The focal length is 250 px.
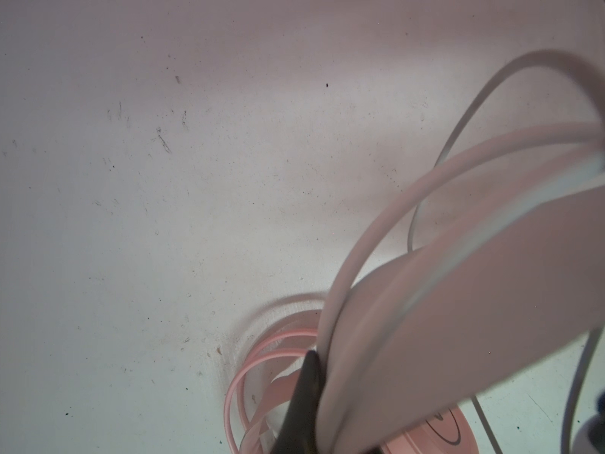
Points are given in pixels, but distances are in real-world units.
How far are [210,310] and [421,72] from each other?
0.284 m

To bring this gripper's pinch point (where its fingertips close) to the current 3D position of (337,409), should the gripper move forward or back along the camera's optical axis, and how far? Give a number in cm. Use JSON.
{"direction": "back", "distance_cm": 3.2}

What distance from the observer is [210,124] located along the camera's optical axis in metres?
0.231

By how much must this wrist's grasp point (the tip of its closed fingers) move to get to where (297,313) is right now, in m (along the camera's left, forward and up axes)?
(0.012, 0.164, -0.032)

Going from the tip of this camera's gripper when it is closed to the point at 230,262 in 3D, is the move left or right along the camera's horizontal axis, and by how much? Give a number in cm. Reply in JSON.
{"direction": "left", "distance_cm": 7.6}

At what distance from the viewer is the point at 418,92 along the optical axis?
0.675ft

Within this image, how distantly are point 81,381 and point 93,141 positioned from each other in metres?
0.243

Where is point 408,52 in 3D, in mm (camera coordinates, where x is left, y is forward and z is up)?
(-88, 200, 135)

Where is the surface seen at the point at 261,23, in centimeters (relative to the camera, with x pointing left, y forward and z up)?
(3.3, 21.0, 15.6)

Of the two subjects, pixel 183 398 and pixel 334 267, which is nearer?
pixel 334 267

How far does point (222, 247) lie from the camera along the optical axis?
0.829ft

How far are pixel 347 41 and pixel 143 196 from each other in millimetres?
224

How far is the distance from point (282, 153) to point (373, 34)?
11.8cm

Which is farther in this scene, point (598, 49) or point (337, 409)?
point (598, 49)

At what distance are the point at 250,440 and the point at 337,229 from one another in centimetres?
20.2

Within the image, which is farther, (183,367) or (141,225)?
(183,367)

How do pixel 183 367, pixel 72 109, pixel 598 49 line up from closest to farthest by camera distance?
pixel 598 49, pixel 72 109, pixel 183 367

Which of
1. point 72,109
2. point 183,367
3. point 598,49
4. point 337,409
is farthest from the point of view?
point 183,367

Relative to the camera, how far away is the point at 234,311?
0.870 feet

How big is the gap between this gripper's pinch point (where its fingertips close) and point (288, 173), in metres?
0.167

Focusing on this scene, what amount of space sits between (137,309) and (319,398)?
271 mm

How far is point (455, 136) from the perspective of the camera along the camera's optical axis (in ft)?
0.685

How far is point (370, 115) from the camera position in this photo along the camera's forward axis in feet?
0.701

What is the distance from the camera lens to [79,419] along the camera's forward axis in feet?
1.030

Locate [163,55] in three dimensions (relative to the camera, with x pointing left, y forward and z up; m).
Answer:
(0.117, 0.223, 0.136)

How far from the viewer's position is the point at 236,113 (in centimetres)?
22.6

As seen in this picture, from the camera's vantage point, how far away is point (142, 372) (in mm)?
292
